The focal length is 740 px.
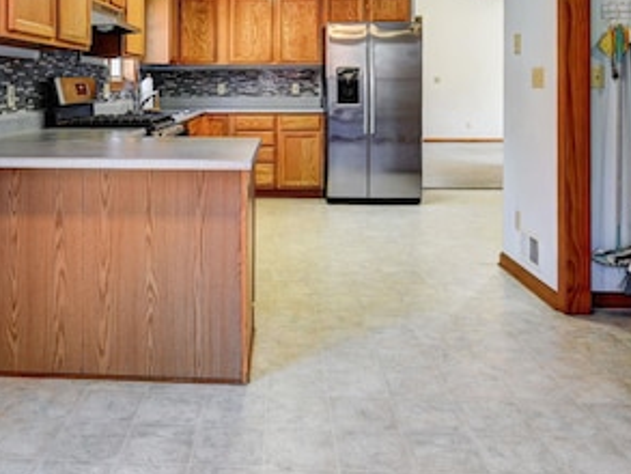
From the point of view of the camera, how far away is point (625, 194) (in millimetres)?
3873

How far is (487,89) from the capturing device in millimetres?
12896

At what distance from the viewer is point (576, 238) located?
371cm

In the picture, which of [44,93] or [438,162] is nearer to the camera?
[44,93]

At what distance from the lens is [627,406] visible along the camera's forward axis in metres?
2.74

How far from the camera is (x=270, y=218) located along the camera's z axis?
6.16m

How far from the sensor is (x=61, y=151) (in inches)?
99.4

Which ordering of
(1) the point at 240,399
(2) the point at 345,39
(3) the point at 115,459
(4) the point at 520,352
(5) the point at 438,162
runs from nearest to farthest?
(3) the point at 115,459 < (1) the point at 240,399 < (4) the point at 520,352 < (2) the point at 345,39 < (5) the point at 438,162

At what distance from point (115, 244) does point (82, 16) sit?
1.53m

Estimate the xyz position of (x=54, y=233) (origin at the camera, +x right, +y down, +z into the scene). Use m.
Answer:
(-0.96, -0.01, 2.64)

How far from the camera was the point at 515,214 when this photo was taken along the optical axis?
4.42 m

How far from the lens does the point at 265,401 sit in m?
2.64

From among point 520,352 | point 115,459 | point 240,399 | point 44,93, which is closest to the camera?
point 115,459

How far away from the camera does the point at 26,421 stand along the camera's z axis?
2387 millimetres

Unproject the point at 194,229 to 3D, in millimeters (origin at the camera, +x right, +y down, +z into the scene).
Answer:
(-442, -30, 2660)

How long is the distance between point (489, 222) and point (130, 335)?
13.3 feet

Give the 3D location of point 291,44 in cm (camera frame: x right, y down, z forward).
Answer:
(-24, -191, 716)

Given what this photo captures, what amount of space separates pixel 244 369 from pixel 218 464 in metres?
0.61

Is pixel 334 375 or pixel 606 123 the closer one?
pixel 334 375

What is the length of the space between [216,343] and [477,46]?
11.0 m

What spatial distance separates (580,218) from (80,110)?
9.71ft

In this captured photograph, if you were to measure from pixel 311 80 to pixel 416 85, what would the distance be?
129 centimetres

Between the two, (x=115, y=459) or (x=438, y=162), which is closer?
(x=115, y=459)
